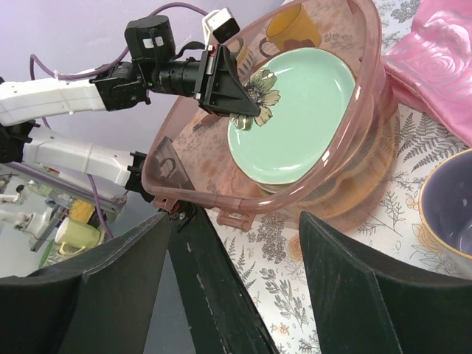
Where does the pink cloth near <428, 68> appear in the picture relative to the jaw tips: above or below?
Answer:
above
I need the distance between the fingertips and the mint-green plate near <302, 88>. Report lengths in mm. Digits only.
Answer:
309
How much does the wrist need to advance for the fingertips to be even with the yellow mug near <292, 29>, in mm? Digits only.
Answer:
409
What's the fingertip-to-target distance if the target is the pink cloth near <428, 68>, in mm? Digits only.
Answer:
393
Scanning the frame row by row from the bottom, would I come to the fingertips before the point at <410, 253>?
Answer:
no
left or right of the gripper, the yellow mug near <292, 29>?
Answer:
right
